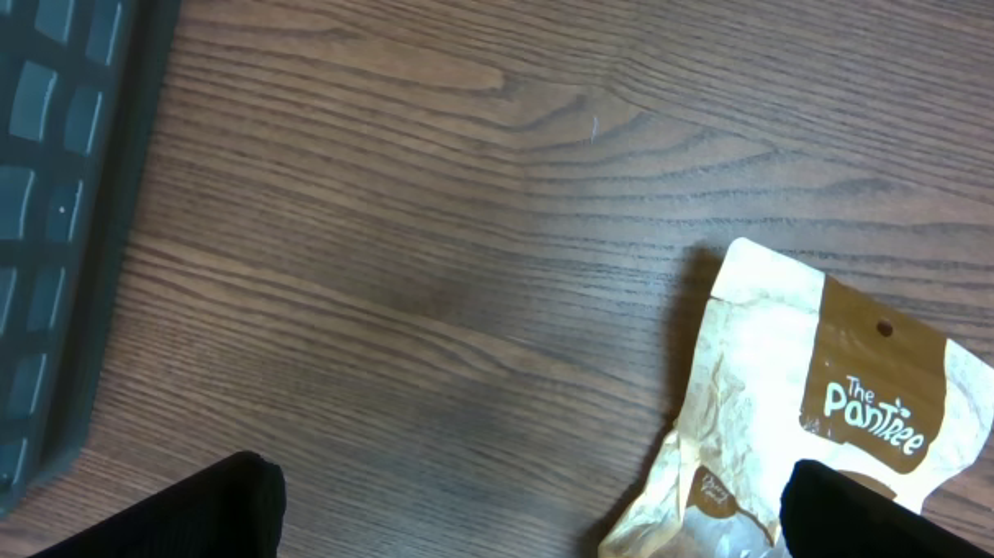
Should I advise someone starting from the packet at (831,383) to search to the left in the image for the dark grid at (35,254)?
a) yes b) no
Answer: a
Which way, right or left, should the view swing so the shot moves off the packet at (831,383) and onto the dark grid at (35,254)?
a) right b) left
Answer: b
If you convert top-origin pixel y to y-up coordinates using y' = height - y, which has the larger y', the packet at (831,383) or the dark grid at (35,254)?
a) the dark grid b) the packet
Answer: a
